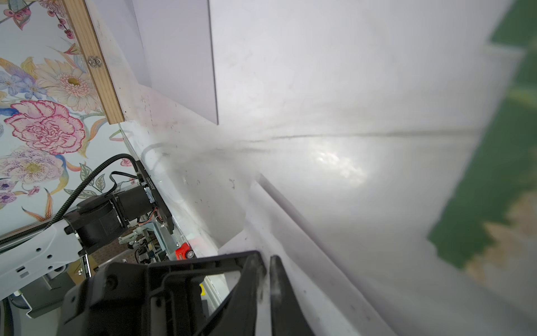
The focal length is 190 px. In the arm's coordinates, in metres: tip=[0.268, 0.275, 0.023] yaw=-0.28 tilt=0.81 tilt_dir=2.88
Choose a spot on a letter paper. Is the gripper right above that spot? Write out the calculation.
Letter paper: pixel (302, 256)
Spot straight below the gripper: (284, 248)
Offset right in the image ≈ 0.011 m
Offset up in the image ≈ 0.004 m
Image right, in the arm's axes = (cos(yaw), sin(yaw)) = (cos(-0.28), sin(-0.28)) = (0.961, -0.276)
Image up, in the arm's axes = (-sin(yaw), cos(yaw)) = (0.276, 0.961)
Move = offset right * image right + offset up * image up = 0.011 * (0.961, -0.276) + 0.004 * (0.276, 0.961) = (0.012, 0.001) m
Target = tip + move = (0.268, 0.275) + (0.012, 0.001) = (0.280, 0.276) m
Length of the move = sqrt(0.012^2 + 0.001^2) = 0.012 m
Lined up (within 0.02 m)? 0.012 < 0.02, so yes
